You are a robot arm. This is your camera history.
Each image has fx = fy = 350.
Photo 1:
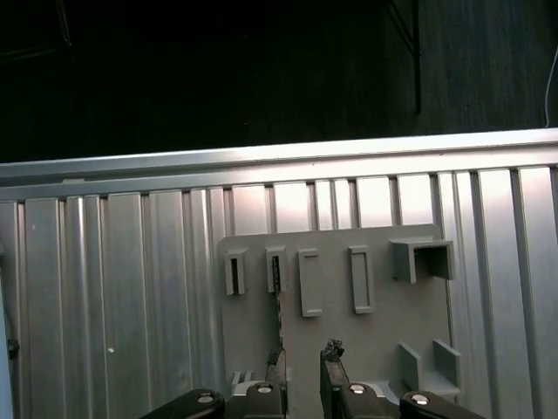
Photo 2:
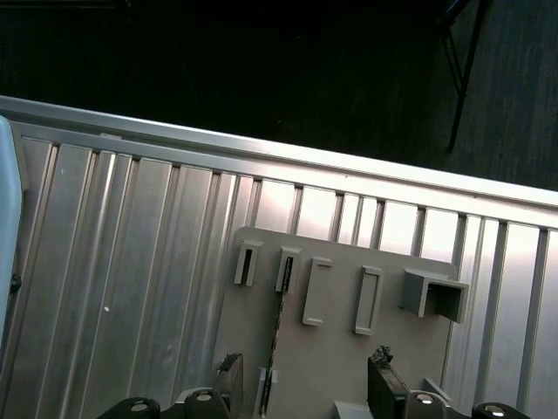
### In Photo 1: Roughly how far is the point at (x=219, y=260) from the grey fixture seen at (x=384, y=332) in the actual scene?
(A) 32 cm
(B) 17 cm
(B)

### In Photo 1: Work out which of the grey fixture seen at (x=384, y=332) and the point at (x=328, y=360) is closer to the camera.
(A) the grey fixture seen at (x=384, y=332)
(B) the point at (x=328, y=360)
(B)

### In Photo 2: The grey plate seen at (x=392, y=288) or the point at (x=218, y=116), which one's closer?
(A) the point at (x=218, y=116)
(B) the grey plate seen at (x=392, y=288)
(B)

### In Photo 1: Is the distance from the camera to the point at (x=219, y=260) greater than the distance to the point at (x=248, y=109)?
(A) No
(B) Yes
(A)

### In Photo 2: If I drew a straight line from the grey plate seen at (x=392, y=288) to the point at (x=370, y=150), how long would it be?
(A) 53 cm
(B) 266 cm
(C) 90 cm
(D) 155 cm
(C)

